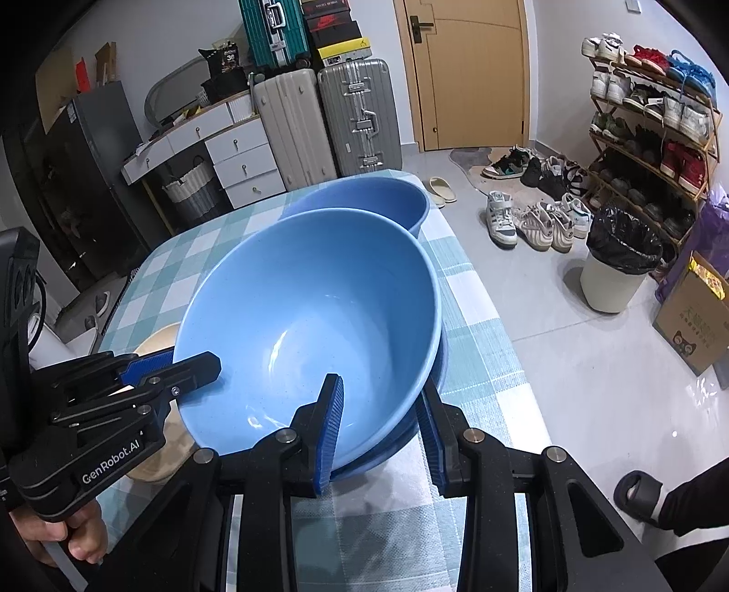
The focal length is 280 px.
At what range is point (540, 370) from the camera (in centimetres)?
66.5

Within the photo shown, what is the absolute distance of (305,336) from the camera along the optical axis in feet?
0.689

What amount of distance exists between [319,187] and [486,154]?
5.439ft

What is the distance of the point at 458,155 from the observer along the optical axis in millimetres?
1652

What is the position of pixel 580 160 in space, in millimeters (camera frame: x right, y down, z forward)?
(1316, -1001, 1245)

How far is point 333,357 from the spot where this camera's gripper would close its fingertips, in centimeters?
8.0

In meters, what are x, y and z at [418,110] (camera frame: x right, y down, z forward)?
(0.268, -1.374, 1.503)

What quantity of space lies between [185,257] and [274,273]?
42.9cm

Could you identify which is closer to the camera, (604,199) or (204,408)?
(204,408)

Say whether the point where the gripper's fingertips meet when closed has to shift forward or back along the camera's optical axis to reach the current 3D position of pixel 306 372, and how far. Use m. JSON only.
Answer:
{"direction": "forward", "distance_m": 0.069}

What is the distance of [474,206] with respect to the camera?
119.5 centimetres

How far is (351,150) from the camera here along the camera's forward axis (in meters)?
1.255

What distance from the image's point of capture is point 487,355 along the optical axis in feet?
0.793

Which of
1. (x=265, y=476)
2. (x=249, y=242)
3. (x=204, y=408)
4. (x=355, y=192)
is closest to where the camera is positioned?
(x=265, y=476)

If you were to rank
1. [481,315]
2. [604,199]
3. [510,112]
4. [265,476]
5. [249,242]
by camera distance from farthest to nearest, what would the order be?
[510,112] → [604,199] → [481,315] → [249,242] → [265,476]

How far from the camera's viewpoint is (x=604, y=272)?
62.7 centimetres

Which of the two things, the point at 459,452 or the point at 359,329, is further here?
the point at 359,329

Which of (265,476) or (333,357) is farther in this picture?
(333,357)

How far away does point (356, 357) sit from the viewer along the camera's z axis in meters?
0.197

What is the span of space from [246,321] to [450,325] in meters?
0.187

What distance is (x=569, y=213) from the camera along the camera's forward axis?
91.9cm

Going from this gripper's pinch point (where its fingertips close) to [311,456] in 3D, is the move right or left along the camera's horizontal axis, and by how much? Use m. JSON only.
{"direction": "left", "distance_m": 0.020}

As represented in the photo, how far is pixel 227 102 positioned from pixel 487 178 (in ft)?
4.807

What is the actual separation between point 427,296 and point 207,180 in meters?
1.751

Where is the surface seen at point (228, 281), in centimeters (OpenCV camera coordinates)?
(-10.9, -2.4, 18.3)

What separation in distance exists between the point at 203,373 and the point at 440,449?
0.136 meters

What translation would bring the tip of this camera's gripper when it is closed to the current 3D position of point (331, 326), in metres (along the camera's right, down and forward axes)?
(-0.037, -0.027, 0.081)
